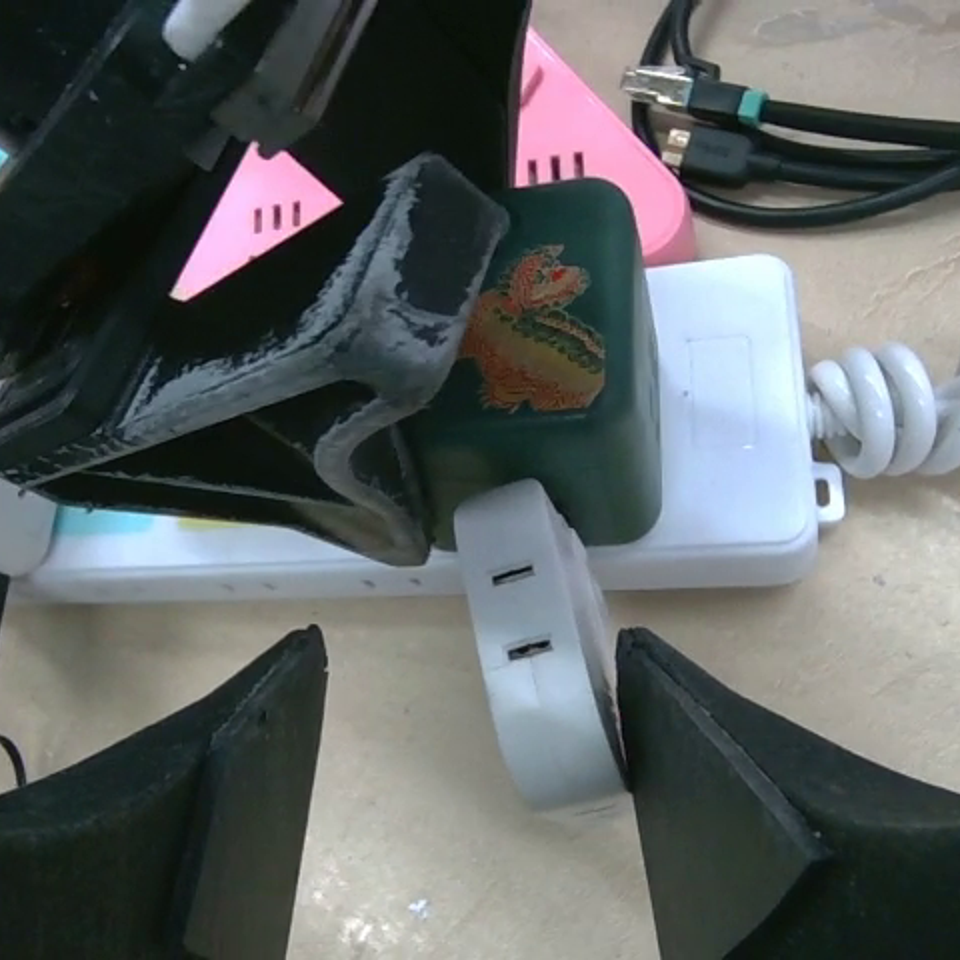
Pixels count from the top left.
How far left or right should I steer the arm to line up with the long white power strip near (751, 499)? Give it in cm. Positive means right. 6.1
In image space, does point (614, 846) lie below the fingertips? Yes
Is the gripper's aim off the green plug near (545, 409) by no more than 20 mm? No
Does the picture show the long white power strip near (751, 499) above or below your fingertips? Above
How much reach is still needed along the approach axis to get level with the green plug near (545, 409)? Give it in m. 0.029
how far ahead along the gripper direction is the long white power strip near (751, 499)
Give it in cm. 4.8
